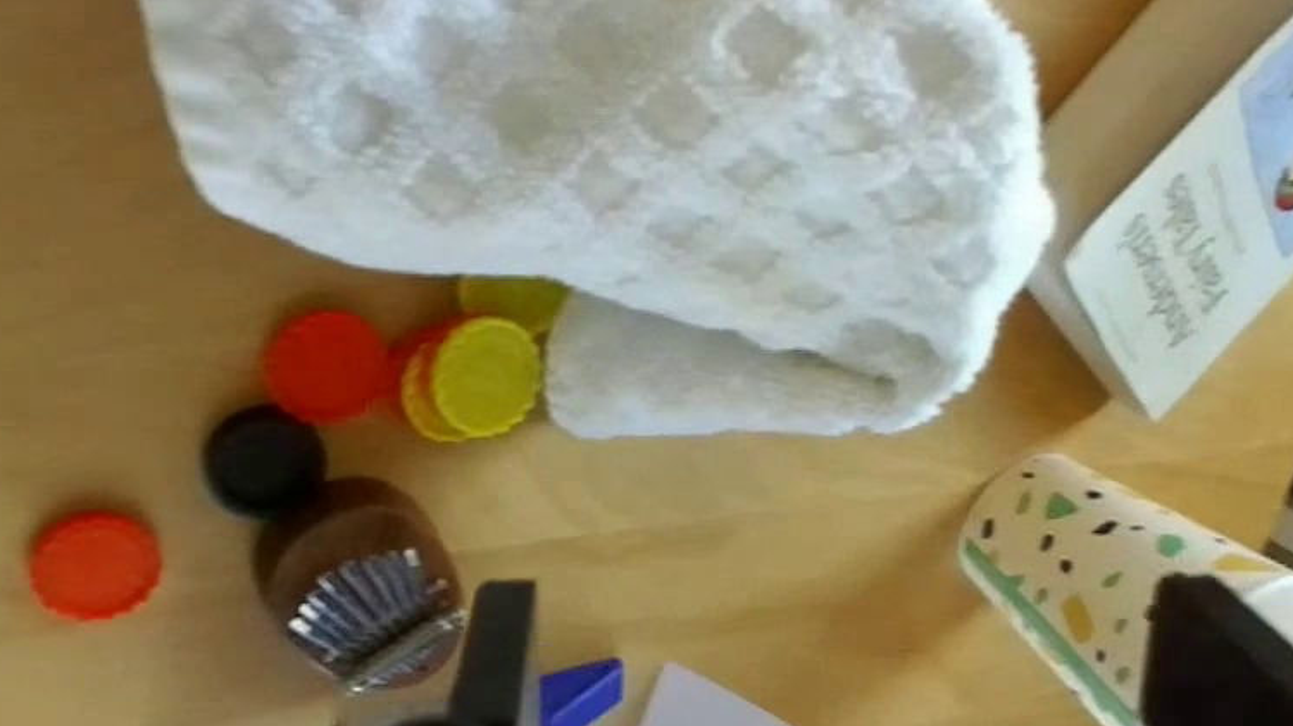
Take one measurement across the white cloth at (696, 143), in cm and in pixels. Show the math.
True size ≈ 17.2 cm
Edge pixels: (176, 143), (1042, 143)
Apparent size = 1042 - 176 = 866 px
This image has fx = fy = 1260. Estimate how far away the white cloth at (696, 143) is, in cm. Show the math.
Distance = focal length × true size / apparent size = 1260 × 17.2 / 866 = 25.0 cm
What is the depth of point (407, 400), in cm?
35.8
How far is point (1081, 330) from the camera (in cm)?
43.9
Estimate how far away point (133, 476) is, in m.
0.34
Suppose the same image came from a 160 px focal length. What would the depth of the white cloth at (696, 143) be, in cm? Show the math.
Distance = focal length × true size / apparent size = 160 × 17.2 / 866 = 3.2 cm
